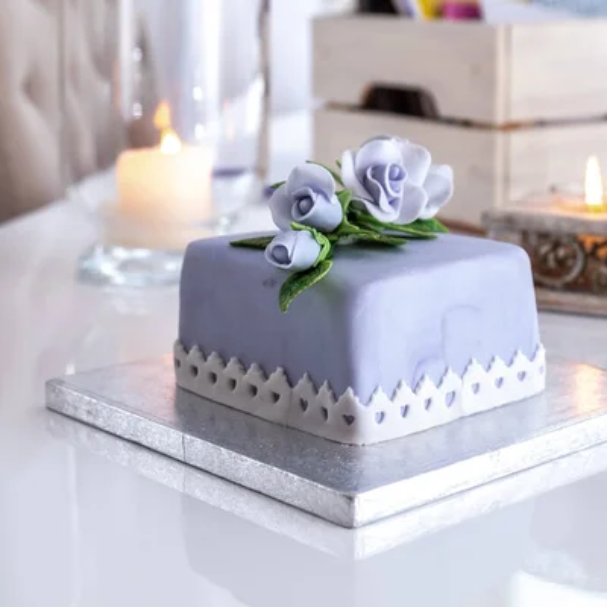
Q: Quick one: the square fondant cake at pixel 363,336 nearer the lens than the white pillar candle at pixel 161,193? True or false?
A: True.
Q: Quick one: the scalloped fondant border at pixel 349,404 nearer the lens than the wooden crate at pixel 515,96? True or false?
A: True.
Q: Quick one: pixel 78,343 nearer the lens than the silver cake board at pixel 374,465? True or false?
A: False.
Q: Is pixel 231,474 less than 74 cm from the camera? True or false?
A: False.
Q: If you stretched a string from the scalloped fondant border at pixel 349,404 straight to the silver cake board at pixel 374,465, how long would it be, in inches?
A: Approx. 1.4 in.
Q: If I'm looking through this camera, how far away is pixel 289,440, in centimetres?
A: Approx. 106.4 cm.
